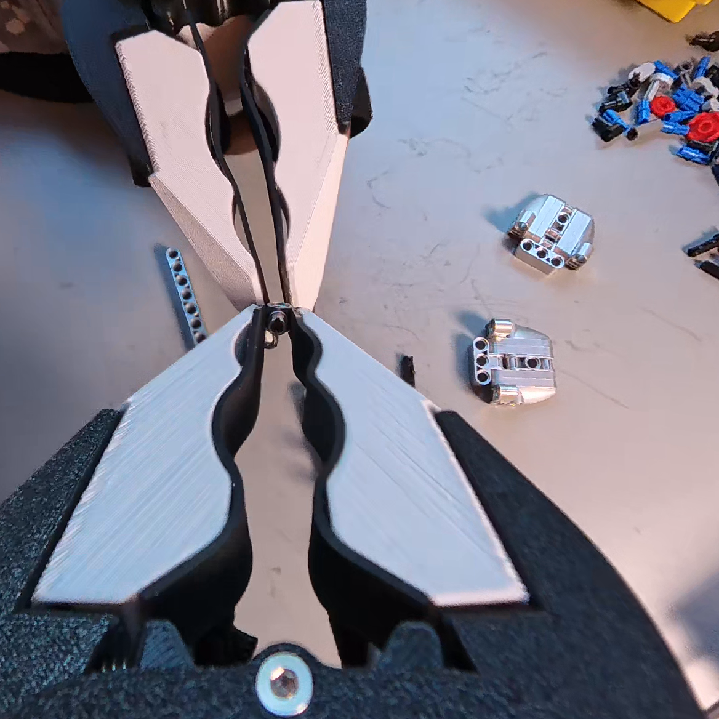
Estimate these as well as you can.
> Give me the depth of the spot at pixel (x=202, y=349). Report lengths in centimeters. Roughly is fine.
Roughly 11 centimetres.
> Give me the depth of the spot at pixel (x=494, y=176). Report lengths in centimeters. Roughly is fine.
Roughly 29 centimetres.
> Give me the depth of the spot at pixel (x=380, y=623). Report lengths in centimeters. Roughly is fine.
Roughly 7 centimetres.
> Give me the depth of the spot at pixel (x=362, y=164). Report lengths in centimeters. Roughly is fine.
Roughly 28 centimetres.
